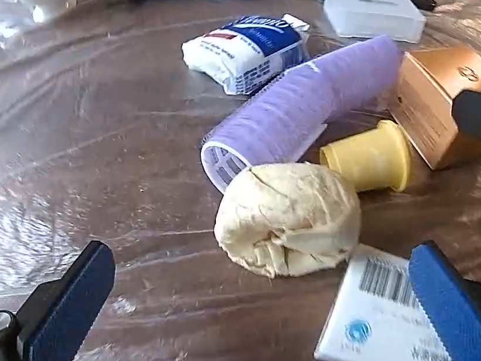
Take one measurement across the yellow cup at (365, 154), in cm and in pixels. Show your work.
Real size ≈ 2.7 cm
Opposite edges: (356, 134), (380, 187)
Apparent size = √((380 - 356)² + (187 - 134)²) = 58 px
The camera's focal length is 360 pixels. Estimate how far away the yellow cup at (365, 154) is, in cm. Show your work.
Depth = focal length · real size / apparent size = 360 · 2.7 / 58 = 16.8 cm
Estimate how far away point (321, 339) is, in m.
0.116
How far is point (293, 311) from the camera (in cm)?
13.4
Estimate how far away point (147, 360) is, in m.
0.115
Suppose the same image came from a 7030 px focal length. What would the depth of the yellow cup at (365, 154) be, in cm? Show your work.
Depth = focal length · real size / apparent size = 7030 · 2.7 / 58 = 327.3 cm
